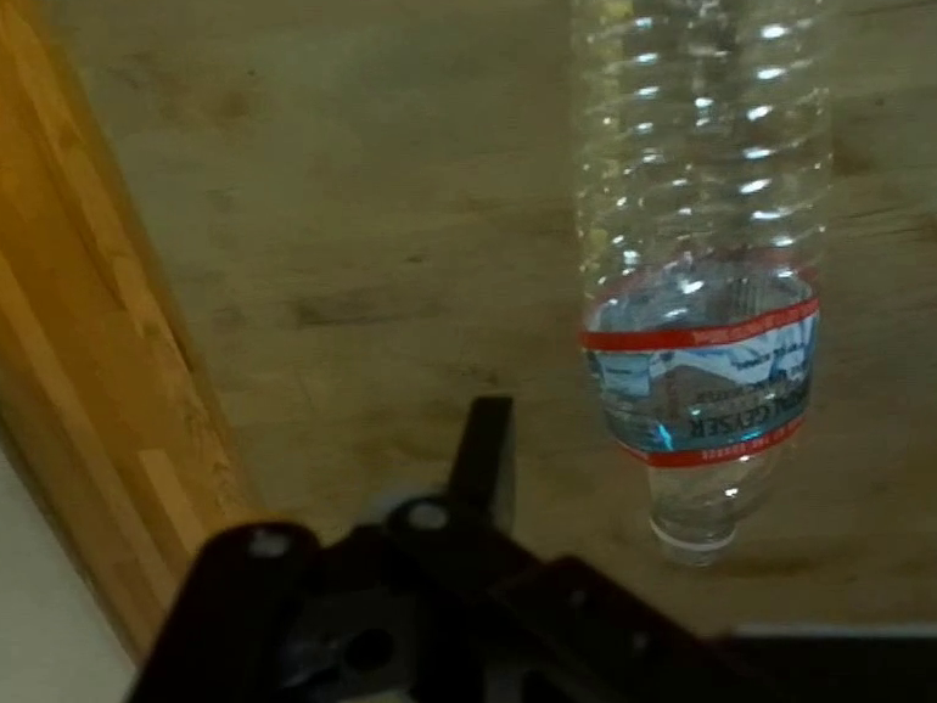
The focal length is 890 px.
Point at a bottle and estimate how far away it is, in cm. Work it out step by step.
Pixel: (702, 3)
Edges: (579, 238), (821, 241)
Size in the image = √((821 − 579)² + (241 − 238)²) = 242 px
Actual size ≈ 6.5 cm
Depth = focal length × actual size / size in the image = 890 × 6.5 / 242 = 23.9 cm
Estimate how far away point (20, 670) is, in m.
1.589
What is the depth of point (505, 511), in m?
0.144
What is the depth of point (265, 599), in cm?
9.8
